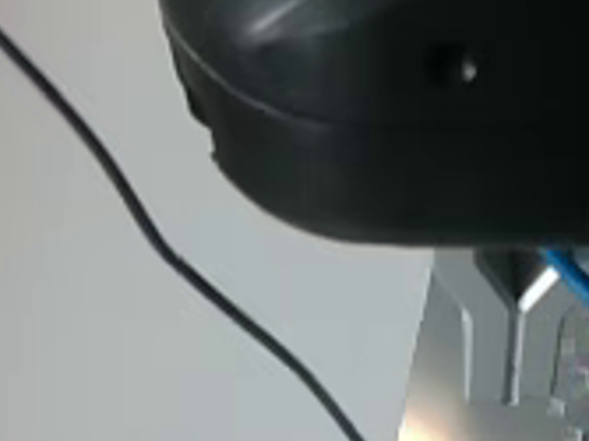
- Checking: how far is point <442, 301> from my camera right now? (Unit: meters)
- 0.352 m
- I want to know how far point <47, 160> is from point <439, 414>. (Unit: meters)
- 0.905 m
- Which is nearer to the camera, would you say: point <439, 414> or point <22, 291>?
- Point <439, 414>
- Work out how far point <47, 160> is from the camera's viewpoint. (Unit: meters)
- 1.180 m
- Tell which is farther away: point <22, 132> or point <520, 407>.
- Point <22, 132>
- Determine the distance from point <22, 291> to point <22, 132>. (Unit: meters)
- 0.187 m
